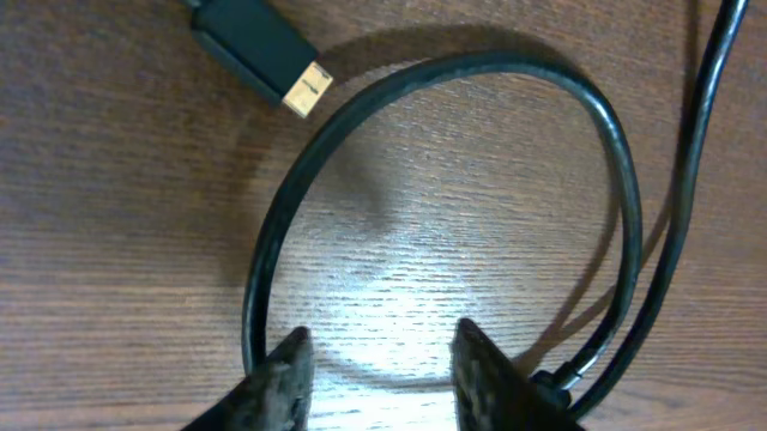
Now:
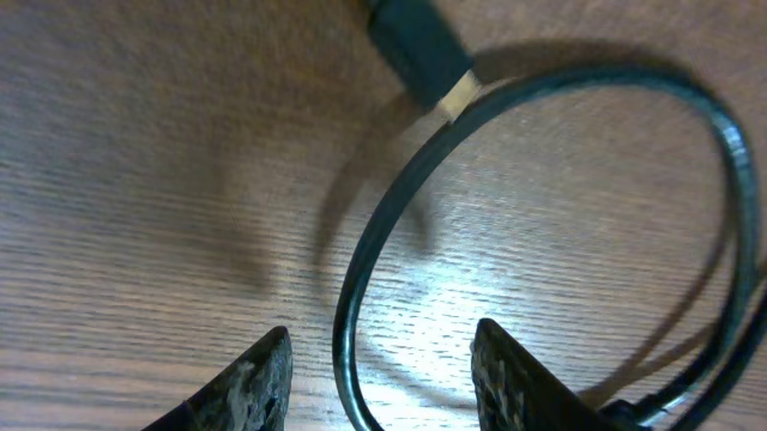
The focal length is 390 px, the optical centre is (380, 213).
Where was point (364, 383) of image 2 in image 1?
hidden
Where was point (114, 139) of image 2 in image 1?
out of view
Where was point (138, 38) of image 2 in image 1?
out of view
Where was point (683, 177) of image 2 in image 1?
[566, 153]
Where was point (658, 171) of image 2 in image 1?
[542, 150]
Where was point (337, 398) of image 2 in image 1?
hidden
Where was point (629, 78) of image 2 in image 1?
[496, 63]
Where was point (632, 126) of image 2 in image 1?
[509, 108]
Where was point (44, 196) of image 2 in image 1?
out of view
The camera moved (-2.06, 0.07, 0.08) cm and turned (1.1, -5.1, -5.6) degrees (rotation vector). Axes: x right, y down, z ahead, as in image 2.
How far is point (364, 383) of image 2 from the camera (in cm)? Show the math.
Match in image 1: hidden, so can't triangulate
Depth by eye ≈ 12.4 cm
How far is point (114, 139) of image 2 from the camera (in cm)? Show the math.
Match in image 1: out of view, so can't triangulate
Depth by eye ≈ 8.6 cm
